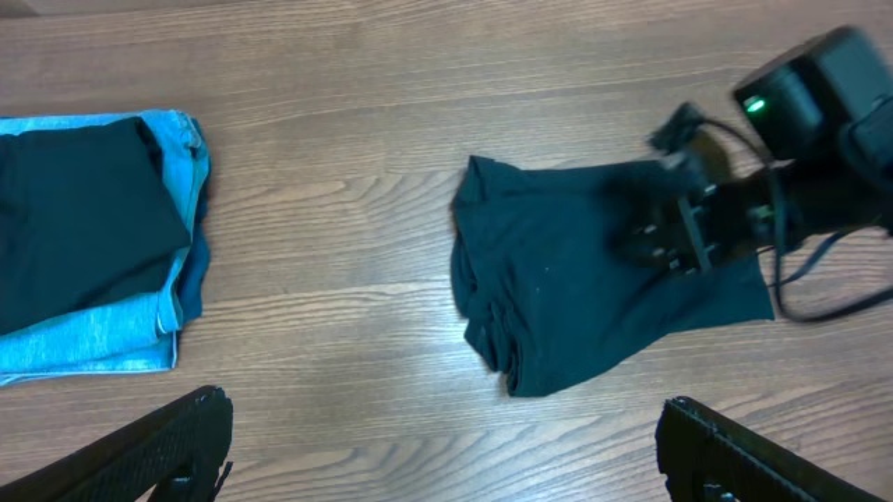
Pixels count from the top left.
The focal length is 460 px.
1. Seen in this image, does the dark garment at (94,232) lie left or right of the gripper?
Left.
2. Would a 20cm advance along the gripper axis leave the fingertips short of the level of the cloth at (109,339)? (Y/N)
Y.
3. Judging by the image, which way, down or up, should the dark garment at (94,232) go to reach the cloth at (109,339)?
Down.
4. Name the horizontal side of the cloth at (109,339), as seen in the picture, where the gripper is.
Right.
5. Will the fingertips stop short of the dark garment at (94,232) if the gripper is pushed forward 60cm? (Y/N)
N.
